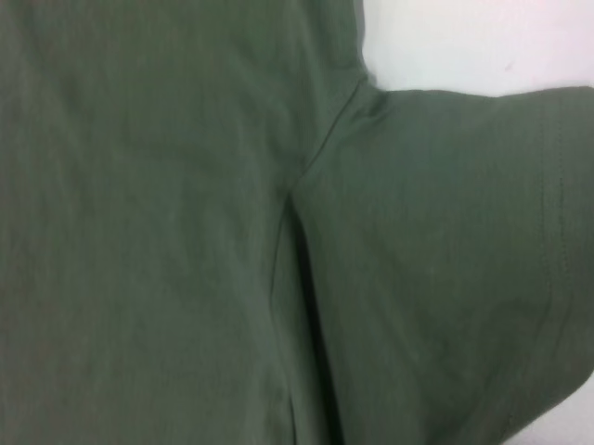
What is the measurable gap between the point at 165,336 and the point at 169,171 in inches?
3.12

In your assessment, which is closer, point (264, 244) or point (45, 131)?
point (264, 244)

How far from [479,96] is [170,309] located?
0.527ft

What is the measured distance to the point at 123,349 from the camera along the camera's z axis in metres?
0.265

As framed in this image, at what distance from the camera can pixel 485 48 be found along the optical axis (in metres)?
0.219

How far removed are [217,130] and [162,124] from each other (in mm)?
34

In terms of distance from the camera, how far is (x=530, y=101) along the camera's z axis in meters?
0.210

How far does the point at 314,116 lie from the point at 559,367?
0.441ft

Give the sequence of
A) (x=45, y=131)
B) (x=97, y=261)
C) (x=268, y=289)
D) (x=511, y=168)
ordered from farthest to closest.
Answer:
(x=45, y=131) > (x=97, y=261) > (x=268, y=289) > (x=511, y=168)

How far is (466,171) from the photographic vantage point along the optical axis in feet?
0.703

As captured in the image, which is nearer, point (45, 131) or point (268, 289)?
point (268, 289)

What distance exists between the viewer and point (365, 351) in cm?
21.8

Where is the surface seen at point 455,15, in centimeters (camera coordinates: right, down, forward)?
(6.1, -8.4, 22.7)

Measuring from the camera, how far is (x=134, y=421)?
25.5 cm

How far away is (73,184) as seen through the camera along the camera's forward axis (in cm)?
30.1

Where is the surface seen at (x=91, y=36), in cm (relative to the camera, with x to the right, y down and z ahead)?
(-11.8, -10.5, 31.8)

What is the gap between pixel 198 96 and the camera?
275 millimetres

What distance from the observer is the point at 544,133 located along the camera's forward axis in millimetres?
205

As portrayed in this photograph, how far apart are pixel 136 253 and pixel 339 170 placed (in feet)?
0.358

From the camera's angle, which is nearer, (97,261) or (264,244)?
(264,244)

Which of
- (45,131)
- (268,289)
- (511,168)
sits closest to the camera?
(511,168)

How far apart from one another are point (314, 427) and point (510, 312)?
86 millimetres

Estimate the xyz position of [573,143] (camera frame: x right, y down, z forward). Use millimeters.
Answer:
(95, -29, 200)
